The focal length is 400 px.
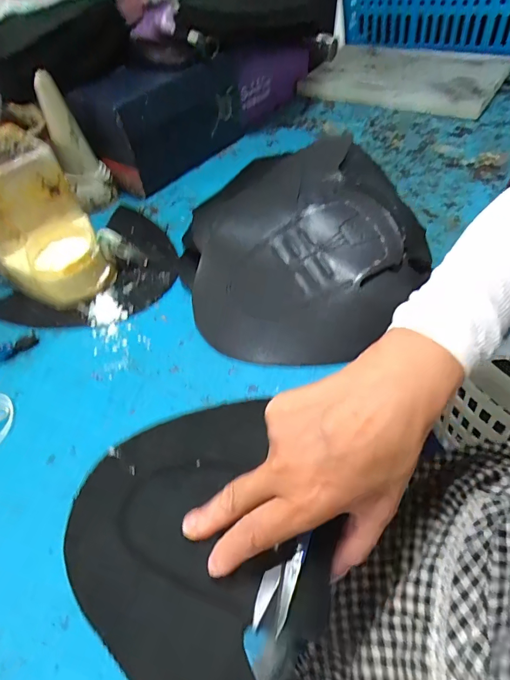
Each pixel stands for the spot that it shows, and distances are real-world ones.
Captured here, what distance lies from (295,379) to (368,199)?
180 mm

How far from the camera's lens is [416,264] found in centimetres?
36.1

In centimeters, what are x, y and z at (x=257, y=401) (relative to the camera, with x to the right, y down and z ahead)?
(0.2, 4.9, 31.5)

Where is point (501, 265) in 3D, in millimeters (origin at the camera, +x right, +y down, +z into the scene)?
(158, -48, 255)

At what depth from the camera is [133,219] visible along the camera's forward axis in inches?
19.28

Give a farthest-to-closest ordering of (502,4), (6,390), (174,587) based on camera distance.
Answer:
(502,4), (6,390), (174,587)

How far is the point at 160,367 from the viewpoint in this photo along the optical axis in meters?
0.346

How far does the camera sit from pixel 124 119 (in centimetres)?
44.5

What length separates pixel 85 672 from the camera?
0.219 meters

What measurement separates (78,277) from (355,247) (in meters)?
0.263

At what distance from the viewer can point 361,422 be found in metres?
0.210

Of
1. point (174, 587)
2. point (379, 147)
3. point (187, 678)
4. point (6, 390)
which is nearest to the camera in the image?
point (187, 678)

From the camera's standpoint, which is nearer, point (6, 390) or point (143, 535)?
point (143, 535)

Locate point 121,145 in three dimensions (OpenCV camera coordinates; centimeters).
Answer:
(-15.7, -22.9, 46.7)

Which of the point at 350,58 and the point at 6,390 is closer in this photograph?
the point at 6,390

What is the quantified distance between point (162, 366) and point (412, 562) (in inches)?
10.53

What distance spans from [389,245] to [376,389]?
179mm

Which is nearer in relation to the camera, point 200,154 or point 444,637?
point 444,637

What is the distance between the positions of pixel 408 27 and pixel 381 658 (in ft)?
2.968

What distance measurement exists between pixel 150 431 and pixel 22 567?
0.115 metres

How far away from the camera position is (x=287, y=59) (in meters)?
0.641

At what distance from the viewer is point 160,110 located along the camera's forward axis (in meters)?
0.481

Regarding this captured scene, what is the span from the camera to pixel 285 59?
0.644 metres
